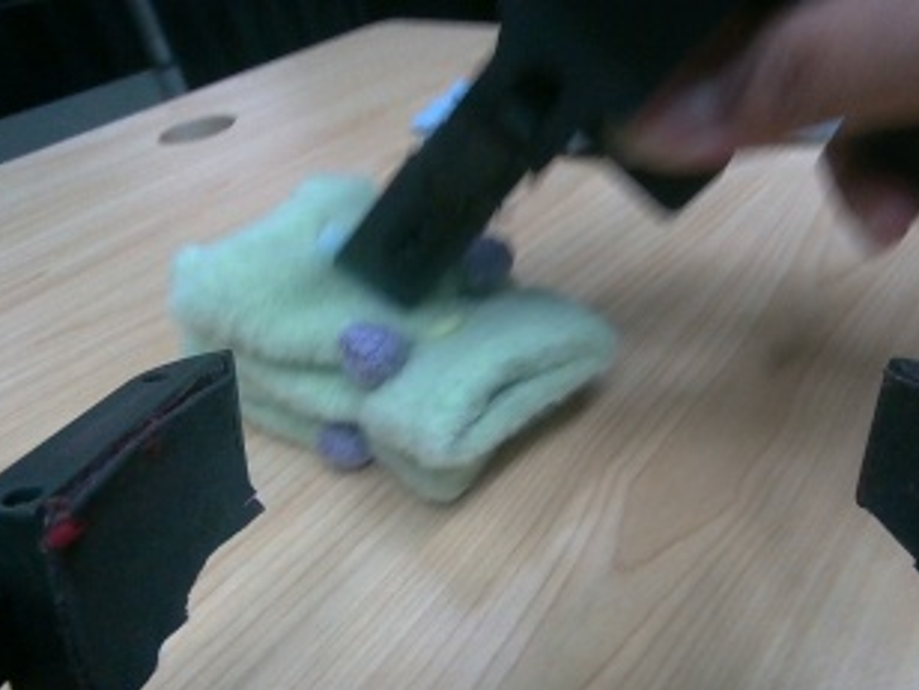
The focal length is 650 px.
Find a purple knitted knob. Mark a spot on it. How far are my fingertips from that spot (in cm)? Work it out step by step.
Where the fingertips would meet: pixel (547, 402), depth ≈ 11.4 cm
Purple knitted knob: pixel (371, 345), depth ≈ 15.0 cm
Forward = object depth - fingertip depth = 15.0 - 11.4 = 3.6 cm
Right of the fingertips ≈ -3.8 cm
Down from the fingertips ≈ -1.1 cm
Distance = √(forward² + right² + down²) = √(3.6² + (-3.8)² + (-1.1)²) = 5.3 cm
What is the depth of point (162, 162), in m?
0.380
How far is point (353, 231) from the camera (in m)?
0.155
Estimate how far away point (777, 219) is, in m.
0.247
